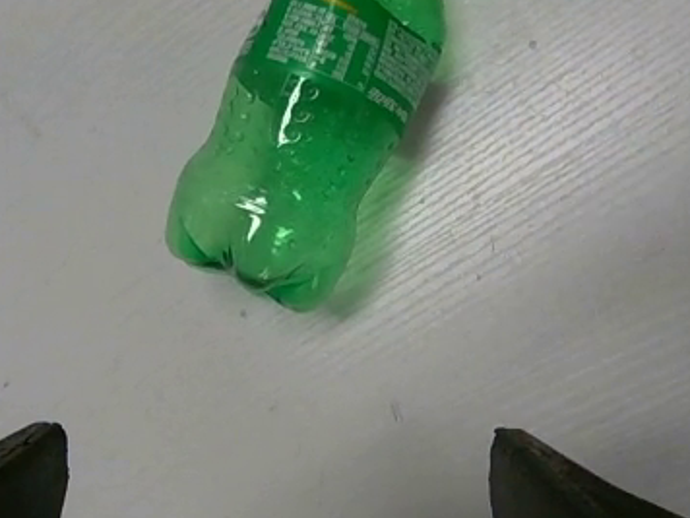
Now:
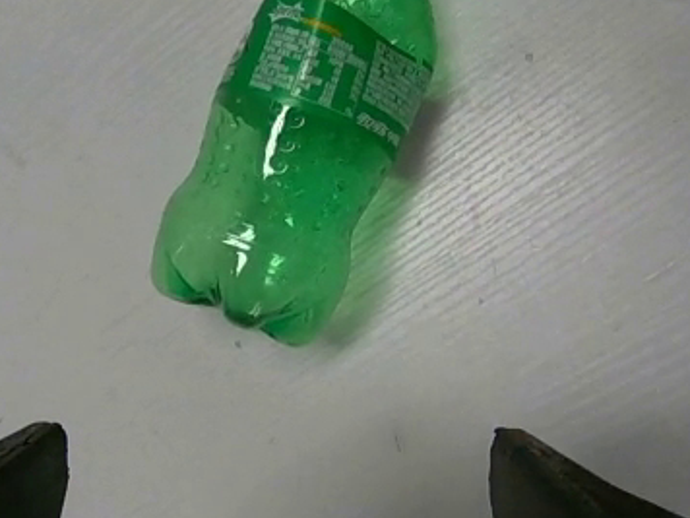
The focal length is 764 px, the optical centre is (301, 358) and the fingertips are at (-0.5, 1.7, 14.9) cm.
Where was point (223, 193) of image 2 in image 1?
[237, 160]
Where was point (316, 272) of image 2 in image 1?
[323, 241]
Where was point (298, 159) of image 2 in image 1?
[311, 129]
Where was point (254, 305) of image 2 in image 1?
[264, 269]
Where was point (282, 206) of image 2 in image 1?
[292, 176]
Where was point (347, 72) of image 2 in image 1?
[361, 48]
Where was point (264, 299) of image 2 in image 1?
[272, 265]
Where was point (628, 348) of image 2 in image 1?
[620, 325]
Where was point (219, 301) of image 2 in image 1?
[231, 264]
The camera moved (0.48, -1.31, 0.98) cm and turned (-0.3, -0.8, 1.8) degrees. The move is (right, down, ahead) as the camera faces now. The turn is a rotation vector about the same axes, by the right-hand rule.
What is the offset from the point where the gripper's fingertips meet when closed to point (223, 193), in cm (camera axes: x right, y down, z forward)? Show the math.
Same point in image 1: (237, 160)
Lens distortion: small
Corrected for the turn = (237, 160) rotated by (0.3, 0.8, -1.8) degrees = (241, 158)
Parallax in y = 158 - 193 = -35 px
Pixels from centre = 158 - 358 = -200 px
Depth = (focal length · move down - pixels from centre · move ahead) / parallax = (764 · (-1.31) - (-200) · 0.98) / (-35) = (-1000.84 - (-196)) / (-35) = -804.84 / (-35) = 23.0 cm
Right of the camera = (x - centre x) · depth / focal length = (223 - 301) · 23.0 / 764 = -2.3 cm
Down from the camera = (y - centre y) · depth / focal length = (193 - 358) · 23.0 / 764 = -5.0 cm
From the fingertips = (right, down, depth) - fingertips = (-2.3, -5.0, 23.0) - (-0.5, 1.7, 14.9) = (-1.8, -6.7, 8.1) cm
If I closed now, would that point be between the fingertips? no
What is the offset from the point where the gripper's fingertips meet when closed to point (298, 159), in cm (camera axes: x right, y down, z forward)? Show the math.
Same point in image 1: (311, 129)
Lens distortion: small
Corrected for the turn = (311, 129) rotated by (0.3, 0.8, -1.8) degrees = (314, 124)
Parallax in y = 124 - 159 = -35 px
Pixels from centre = 124 - 358 = -234 px
Depth = (focal length · move down - pixels from centre · move ahead) / parallax = (764 · (-1.31) - (-234) · 0.98) / (-35) = (-1000.84 - (-229.32)) / (-35) = -771.52 / (-35) = 22.0 cm
Right of the camera = (x - centre x) · depth / focal length = (298 - 301) · 22.0 / 764 = -0.1 cm
Down from the camera = (y - centre y) · depth / focal length = (159 - 358) · 22.0 / 764 = -5.7 cm
From the fingertips = (right, down, depth) - fingertips = (-0.1, -5.7, 22.0) - (-0.5, 1.7, 14.9) = (0.4, -7.4, 7.1) cm
If I closed now, would that point be between the fingertips? no
